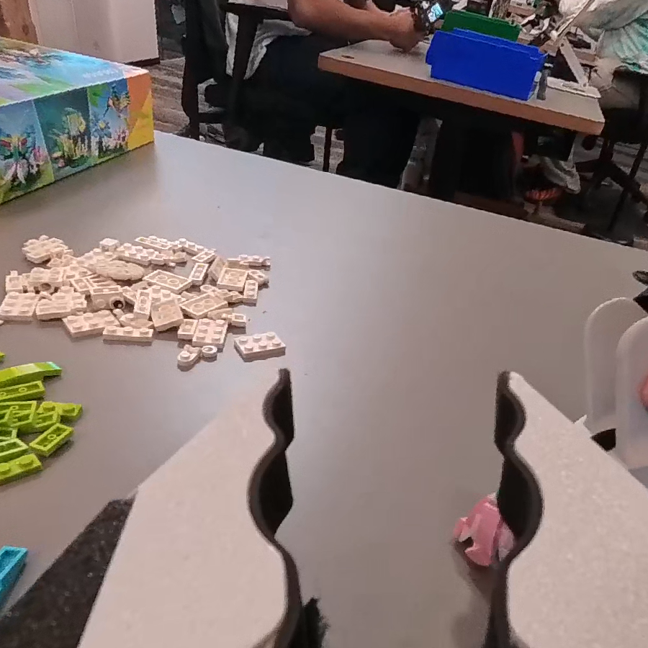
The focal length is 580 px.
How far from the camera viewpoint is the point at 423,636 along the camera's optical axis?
0.595 feet

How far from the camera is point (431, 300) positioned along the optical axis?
0.408 metres

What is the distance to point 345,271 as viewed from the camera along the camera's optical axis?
17.06 inches

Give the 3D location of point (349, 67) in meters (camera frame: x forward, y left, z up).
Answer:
(1.624, -0.086, 0.626)

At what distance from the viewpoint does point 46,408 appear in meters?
0.266

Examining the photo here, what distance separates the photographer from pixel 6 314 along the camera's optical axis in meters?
0.332

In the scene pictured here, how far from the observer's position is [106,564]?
0.080m

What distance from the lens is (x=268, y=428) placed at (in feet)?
0.360

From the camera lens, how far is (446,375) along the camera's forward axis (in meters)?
0.328

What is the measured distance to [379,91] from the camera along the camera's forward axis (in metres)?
1.729
